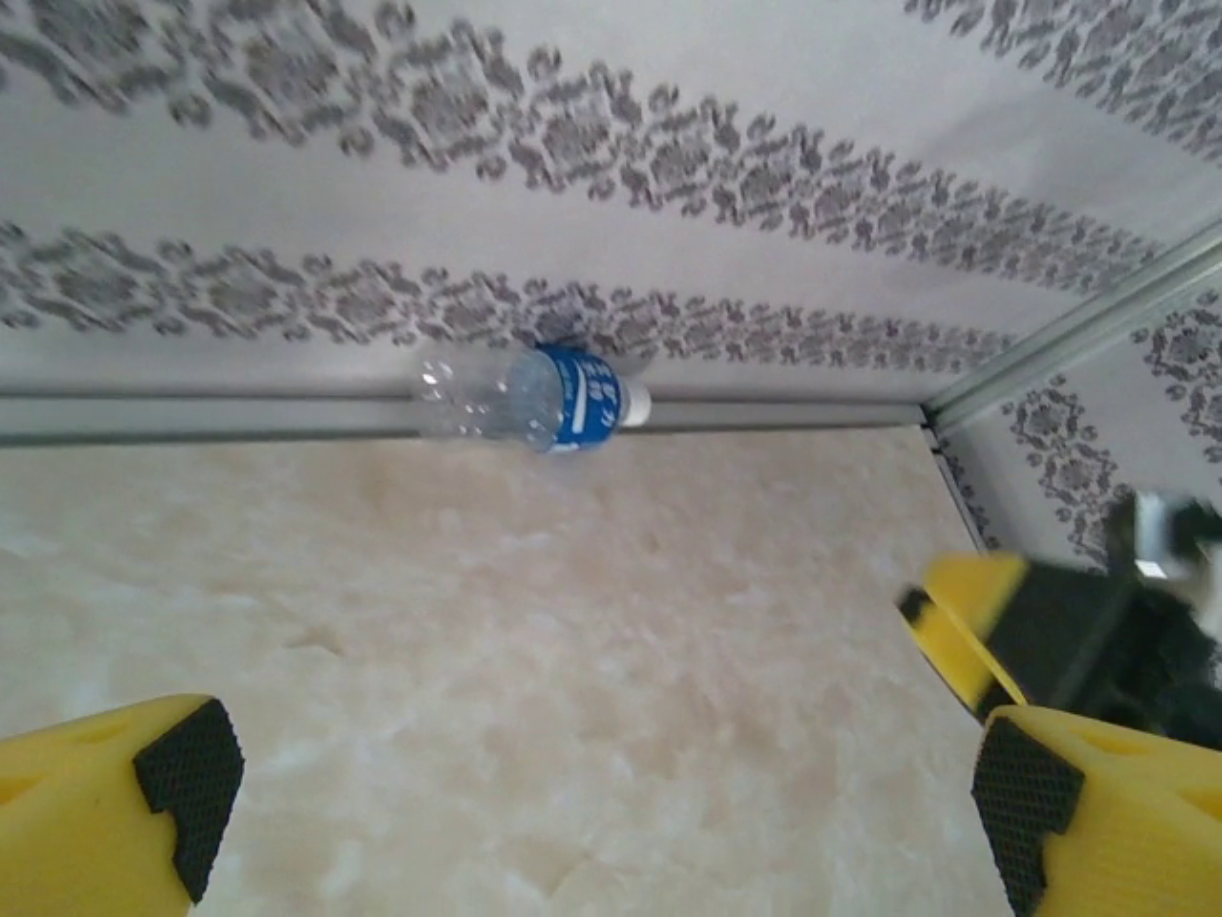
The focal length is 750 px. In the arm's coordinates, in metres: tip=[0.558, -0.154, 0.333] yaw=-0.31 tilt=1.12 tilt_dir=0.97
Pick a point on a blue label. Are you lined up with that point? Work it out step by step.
Blue label: pixel (592, 383)
Where the gripper would land, going straight down: (236, 887)
Gap right in the image ≈ 0.128 m
Gap up in the image ≈ 0.277 m
Image right, in the arm's axes = (cos(yaw), sin(yaw)) = (cos(-0.31), sin(-0.31)) = (0.952, -0.305)
Image up, in the arm's axes = (-sin(yaw), cos(yaw)) = (0.305, 0.952)
Move = gap right · image right + gap up · image up = 0.128 · (0.952, -0.305) + 0.277 · (0.305, 0.952) = (0.206, 0.225) m
Goal = tip + move = (0.558, -0.154) + (0.206, 0.225) = (0.764, 0.071) m
Length of the move = √(0.206² + 0.225²) = 0.305 m
Lined up (within 0.02 m)? 0.305 ≥ 0.02, so no
